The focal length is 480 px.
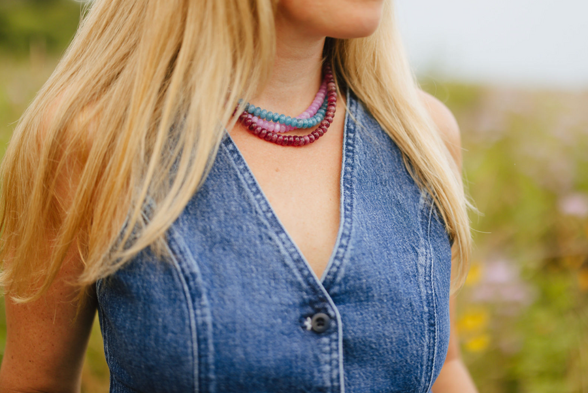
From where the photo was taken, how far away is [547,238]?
8.95 ft

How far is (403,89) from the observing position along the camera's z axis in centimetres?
120

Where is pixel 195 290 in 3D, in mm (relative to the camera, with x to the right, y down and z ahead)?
(-174, 165, 836)

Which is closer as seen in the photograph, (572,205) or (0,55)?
(572,205)

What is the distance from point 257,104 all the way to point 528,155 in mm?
2512

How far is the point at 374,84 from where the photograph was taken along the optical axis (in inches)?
47.0

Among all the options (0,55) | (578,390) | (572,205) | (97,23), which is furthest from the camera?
(0,55)

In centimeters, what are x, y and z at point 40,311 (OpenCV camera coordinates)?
(-55, 25, 103)

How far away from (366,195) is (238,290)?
34 centimetres

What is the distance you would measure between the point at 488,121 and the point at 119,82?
10.1ft

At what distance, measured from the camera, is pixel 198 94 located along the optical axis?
2.96 feet

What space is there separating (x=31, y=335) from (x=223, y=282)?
516mm

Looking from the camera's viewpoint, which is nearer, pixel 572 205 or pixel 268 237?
pixel 268 237

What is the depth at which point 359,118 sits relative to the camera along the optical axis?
3.72ft

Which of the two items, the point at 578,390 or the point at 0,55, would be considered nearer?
the point at 578,390

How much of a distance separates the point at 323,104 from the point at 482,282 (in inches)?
59.9

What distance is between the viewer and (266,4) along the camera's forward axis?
0.90 metres

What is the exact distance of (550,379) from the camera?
6.84ft

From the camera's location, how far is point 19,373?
108 cm

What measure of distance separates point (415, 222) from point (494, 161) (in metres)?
2.22

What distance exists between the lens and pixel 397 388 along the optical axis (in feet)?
3.15

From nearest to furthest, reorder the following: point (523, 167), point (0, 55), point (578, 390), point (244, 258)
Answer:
point (244, 258), point (578, 390), point (523, 167), point (0, 55)

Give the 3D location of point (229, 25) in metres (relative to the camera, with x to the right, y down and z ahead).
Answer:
(-0.13, -0.33, 0.93)
